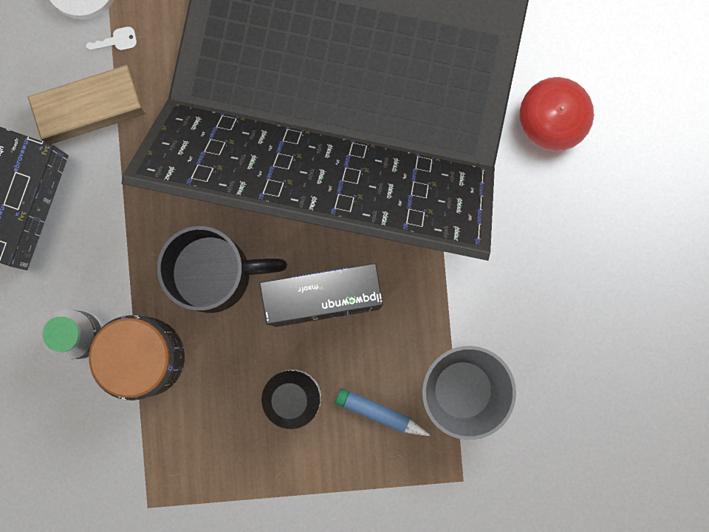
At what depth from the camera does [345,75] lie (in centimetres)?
148.4

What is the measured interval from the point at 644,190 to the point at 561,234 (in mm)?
86

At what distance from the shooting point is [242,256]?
1.426 meters

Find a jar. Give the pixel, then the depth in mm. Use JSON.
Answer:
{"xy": [136, 357], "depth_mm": 1368}

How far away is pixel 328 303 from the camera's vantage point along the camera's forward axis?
1307mm

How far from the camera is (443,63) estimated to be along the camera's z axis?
148.5 centimetres

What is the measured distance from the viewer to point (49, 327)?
137.9 centimetres

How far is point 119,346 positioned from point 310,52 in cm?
32.7

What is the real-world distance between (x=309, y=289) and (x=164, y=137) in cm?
20.3

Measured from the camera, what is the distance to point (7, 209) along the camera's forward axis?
1.416 m

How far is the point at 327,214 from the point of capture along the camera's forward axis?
4.338 ft

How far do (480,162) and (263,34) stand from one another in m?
0.229

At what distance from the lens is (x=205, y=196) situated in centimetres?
131.8

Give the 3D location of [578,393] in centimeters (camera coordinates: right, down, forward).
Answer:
(20.4, 11.6, 148.4)

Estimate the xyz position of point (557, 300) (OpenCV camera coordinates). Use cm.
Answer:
(18.5, 3.1, 148.8)

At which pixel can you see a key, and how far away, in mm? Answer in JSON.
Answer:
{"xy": [117, 40], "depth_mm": 1495}
